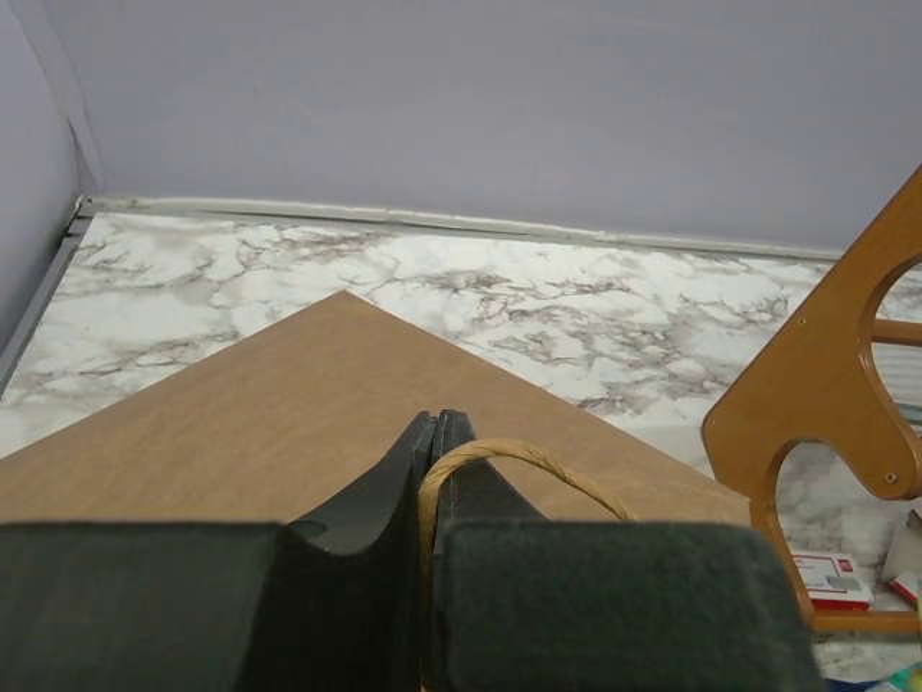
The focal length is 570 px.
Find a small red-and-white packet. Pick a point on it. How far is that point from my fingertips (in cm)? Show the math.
Where the fingertips would meet: at (438, 424), depth: about 14.9 cm
Small red-and-white packet: at (829, 577), depth: about 42.3 cm
Ahead = object depth - fingertip depth = 42.3 - 14.9 = 27.4 cm
Right of the fingertips: about 28.2 cm
Down from the fingertips: about 15.1 cm
Total distance = sqrt(ahead^2 + right^2 + down^2) = sqrt(27.4^2 + 28.2^2 + 15.1^2) = 42.1 cm
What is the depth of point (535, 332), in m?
0.575
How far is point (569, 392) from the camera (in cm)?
53.1
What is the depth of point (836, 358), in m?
0.376
